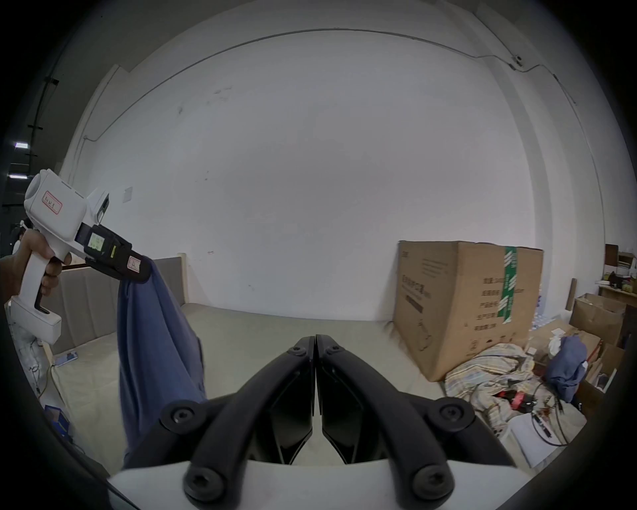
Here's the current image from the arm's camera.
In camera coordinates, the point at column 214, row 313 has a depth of 42.5 in.
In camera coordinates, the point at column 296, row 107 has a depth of 41.8 in.
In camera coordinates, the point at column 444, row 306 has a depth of 20.2 in.
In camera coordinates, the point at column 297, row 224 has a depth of 44.2 in.
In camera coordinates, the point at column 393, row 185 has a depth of 41.0 in.
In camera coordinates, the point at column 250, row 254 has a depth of 46.0 in.
